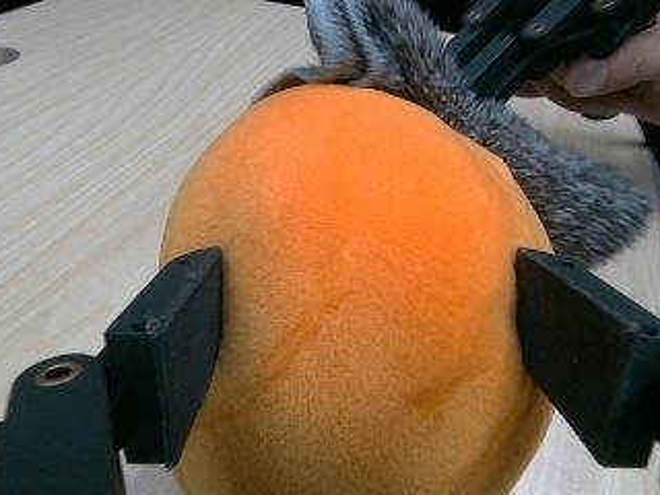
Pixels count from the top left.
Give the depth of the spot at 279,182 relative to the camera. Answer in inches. Close to 3.6 in.
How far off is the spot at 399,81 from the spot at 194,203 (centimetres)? It's about 8.9 cm.
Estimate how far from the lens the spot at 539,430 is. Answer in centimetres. It's about 9.5 cm away.
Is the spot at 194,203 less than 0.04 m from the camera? no
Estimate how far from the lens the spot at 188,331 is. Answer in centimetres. It's roughly 7.3 cm from the lens.
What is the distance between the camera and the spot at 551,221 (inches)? Estimated at 6.3 in.
